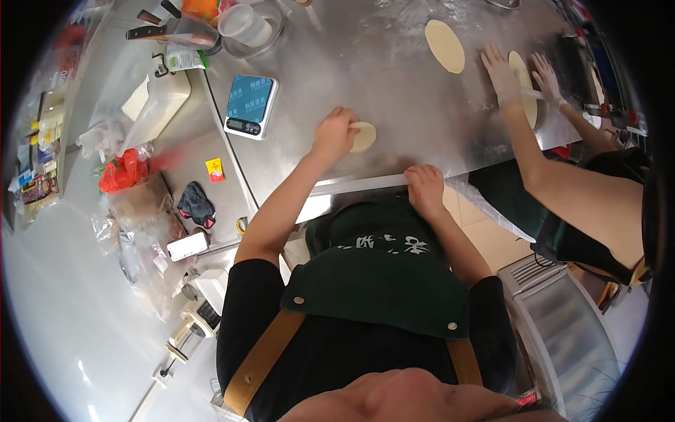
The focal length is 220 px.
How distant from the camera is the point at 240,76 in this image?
1.464 feet

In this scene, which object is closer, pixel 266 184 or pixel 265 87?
pixel 265 87

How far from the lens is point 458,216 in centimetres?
125.5

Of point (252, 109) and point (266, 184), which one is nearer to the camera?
point (252, 109)

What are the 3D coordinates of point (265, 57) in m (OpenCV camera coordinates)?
(-0.184, -0.459, 0.467)

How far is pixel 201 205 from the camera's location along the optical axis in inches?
25.80

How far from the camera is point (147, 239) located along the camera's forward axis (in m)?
0.57

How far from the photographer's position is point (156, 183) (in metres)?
0.62

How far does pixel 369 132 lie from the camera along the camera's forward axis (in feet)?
1.43

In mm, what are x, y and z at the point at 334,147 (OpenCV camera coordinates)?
(8, -124, 360)

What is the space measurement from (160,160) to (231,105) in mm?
453

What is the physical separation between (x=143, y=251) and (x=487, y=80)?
1232 mm

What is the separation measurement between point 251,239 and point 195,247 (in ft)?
1.62

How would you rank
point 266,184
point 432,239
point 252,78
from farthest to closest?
point 266,184, point 252,78, point 432,239

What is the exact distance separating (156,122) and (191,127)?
13.5cm

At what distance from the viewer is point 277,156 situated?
1.816ft

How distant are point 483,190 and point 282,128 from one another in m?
0.66

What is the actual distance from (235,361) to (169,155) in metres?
0.79

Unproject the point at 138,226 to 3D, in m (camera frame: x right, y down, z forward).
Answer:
(-0.678, 0.027, 0.540)

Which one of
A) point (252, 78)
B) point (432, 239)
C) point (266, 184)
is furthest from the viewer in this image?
point (266, 184)

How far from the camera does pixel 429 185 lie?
16.22 inches

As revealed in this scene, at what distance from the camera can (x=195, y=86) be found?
0.49 m
